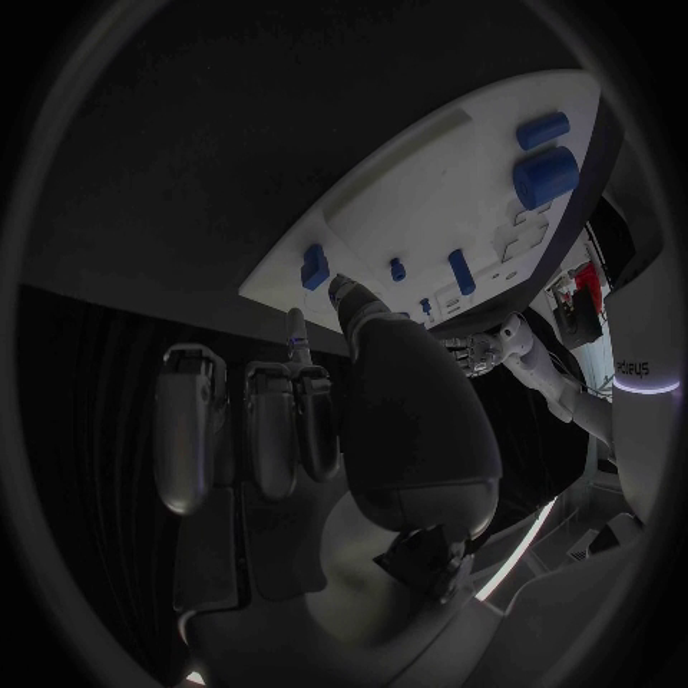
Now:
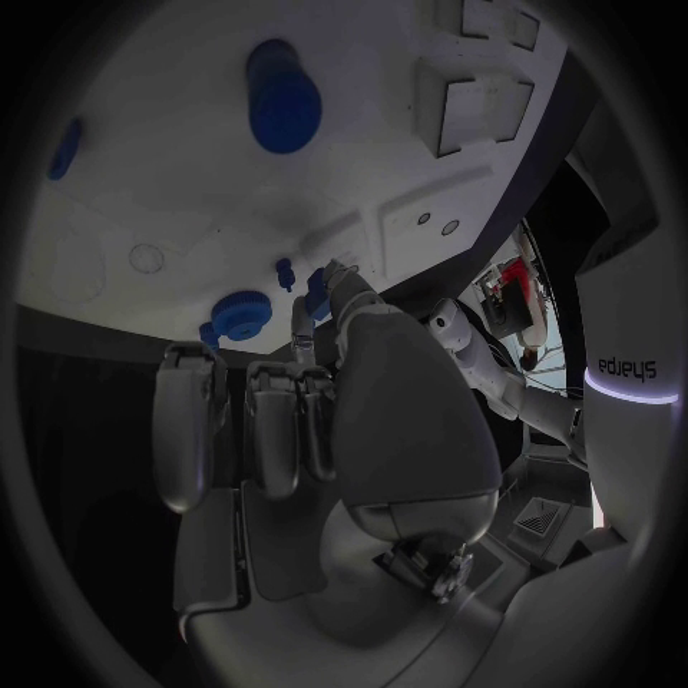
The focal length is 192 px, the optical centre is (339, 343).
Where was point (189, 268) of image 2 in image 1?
[388, 301]
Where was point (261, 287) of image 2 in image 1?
[411, 309]
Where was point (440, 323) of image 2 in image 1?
[507, 333]
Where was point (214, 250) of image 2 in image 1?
[403, 294]
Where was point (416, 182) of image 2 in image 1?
[493, 261]
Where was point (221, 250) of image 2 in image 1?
[406, 294]
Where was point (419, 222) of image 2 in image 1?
[494, 277]
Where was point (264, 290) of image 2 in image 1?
[411, 311]
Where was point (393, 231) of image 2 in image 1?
[480, 283]
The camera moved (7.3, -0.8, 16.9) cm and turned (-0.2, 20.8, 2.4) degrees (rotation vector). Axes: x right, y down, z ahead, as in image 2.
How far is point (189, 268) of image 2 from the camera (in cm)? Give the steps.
Same point in image 1: (388, 301)
Lens distortion: too large to triangulate
Depth ≈ 10.7 cm
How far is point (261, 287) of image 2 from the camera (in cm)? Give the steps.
Same point in image 1: (411, 309)
Lens distortion: too large to triangulate
Depth ≈ 16.6 cm
